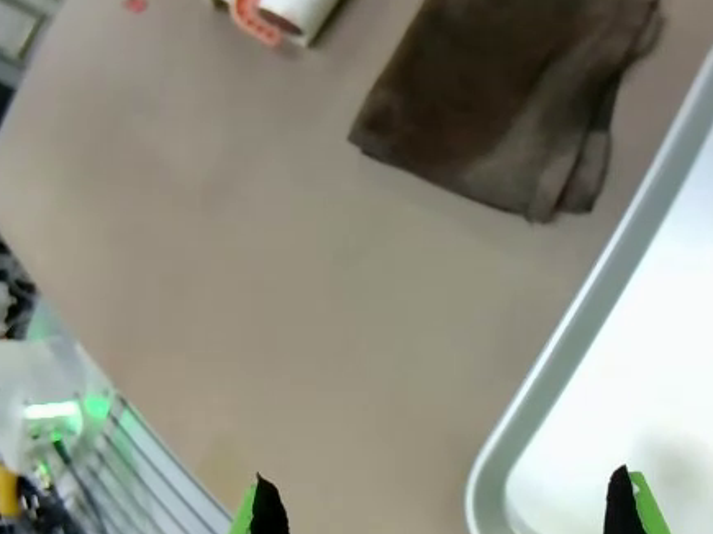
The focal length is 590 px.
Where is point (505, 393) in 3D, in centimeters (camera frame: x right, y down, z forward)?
(8.6, 7.3, 33.4)

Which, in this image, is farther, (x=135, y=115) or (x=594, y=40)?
(x=135, y=115)

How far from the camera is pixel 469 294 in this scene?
14.02 inches

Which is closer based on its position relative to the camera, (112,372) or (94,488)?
(112,372)

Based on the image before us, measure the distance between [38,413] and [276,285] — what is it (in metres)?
0.444

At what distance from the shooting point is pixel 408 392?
364mm

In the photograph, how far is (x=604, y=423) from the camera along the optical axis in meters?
0.299

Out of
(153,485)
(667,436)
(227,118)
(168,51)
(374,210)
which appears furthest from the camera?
(153,485)

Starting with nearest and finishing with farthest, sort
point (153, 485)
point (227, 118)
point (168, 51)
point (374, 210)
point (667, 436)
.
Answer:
point (667, 436) → point (374, 210) → point (227, 118) → point (168, 51) → point (153, 485)

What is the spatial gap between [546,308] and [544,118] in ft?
0.364

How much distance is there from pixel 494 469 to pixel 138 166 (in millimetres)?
412

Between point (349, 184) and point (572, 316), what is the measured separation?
18.5cm

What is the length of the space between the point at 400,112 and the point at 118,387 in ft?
1.089

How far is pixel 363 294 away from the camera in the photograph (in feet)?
1.286

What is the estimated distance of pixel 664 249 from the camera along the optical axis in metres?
0.300

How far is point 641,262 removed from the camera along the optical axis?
304 mm

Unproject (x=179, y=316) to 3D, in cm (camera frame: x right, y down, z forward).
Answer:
(-14.4, 3.9, 47.1)

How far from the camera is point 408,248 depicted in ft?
1.252

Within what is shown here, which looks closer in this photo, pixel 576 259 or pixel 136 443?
pixel 576 259

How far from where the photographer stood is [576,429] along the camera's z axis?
0.306 m

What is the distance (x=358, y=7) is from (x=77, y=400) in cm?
57.8

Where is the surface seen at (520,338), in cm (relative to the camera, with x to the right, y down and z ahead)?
(9.4, 4.1, 33.6)

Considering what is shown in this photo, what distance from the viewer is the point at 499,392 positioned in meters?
0.336
